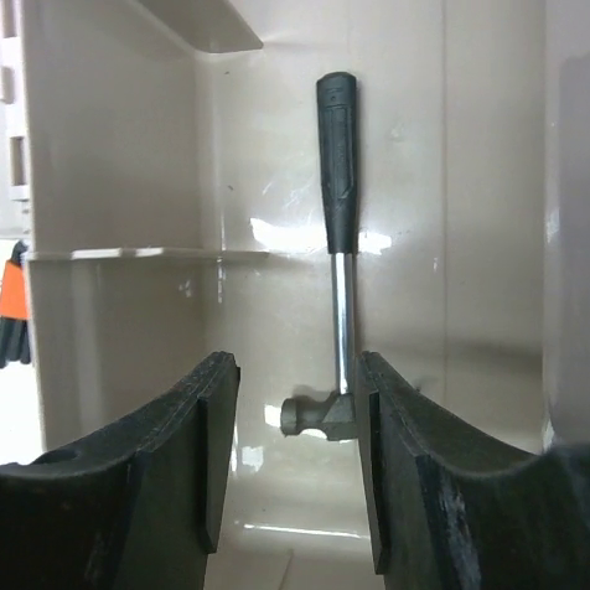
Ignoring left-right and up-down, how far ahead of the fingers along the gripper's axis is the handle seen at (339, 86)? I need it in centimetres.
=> 13.4
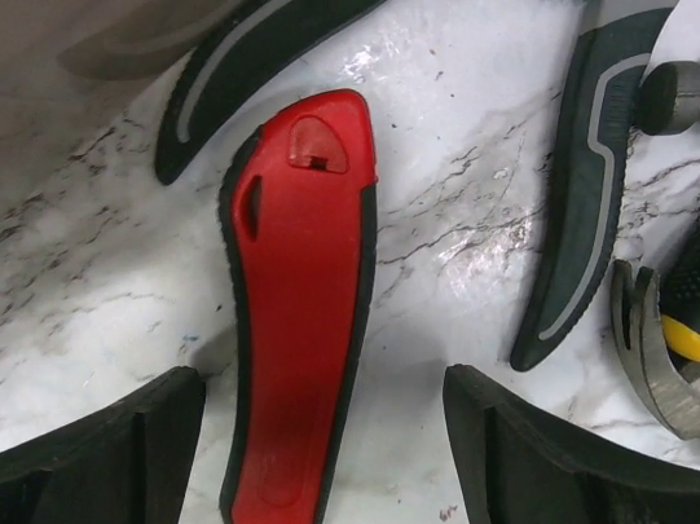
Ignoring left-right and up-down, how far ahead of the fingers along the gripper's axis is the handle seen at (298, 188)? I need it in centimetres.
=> 2.1
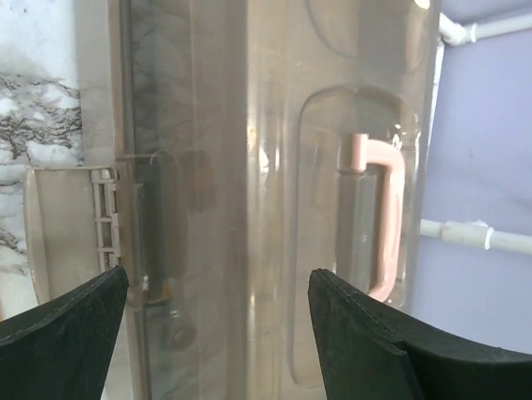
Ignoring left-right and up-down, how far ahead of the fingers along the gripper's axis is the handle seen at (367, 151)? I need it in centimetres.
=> 9.7
